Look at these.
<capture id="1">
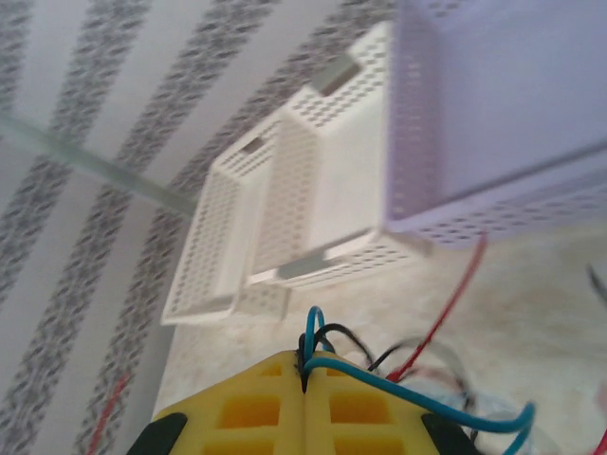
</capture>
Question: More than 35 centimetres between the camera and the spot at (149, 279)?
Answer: Yes

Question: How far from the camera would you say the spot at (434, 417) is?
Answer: Roughly 6.3 centimetres.

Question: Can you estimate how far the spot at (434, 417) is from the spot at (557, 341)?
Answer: approx 24.2 centimetres

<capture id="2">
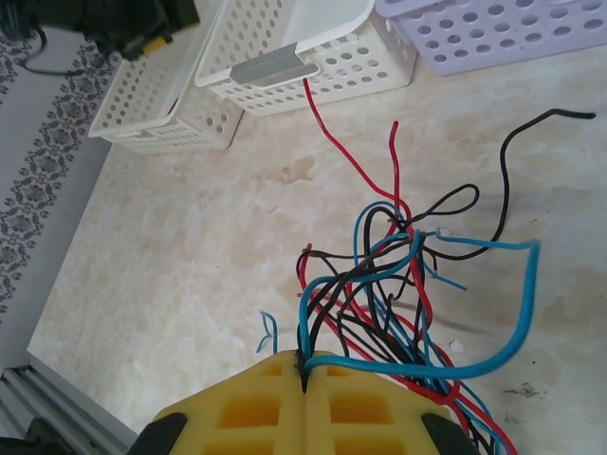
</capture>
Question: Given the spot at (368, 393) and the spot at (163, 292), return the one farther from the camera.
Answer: The spot at (163, 292) is more distant.

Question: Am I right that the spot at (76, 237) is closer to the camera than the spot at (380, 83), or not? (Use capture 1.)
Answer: No

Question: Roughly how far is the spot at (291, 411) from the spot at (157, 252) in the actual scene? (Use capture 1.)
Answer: approx 89.8 centimetres

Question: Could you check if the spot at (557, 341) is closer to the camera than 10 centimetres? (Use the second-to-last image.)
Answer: No

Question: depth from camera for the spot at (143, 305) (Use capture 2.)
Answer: I'd estimate 44.1 centimetres.

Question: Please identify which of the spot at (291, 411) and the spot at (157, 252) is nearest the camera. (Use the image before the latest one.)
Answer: Pretty sure it's the spot at (291, 411).

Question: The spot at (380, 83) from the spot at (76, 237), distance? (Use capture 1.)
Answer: Around 68.6 centimetres, point to point.

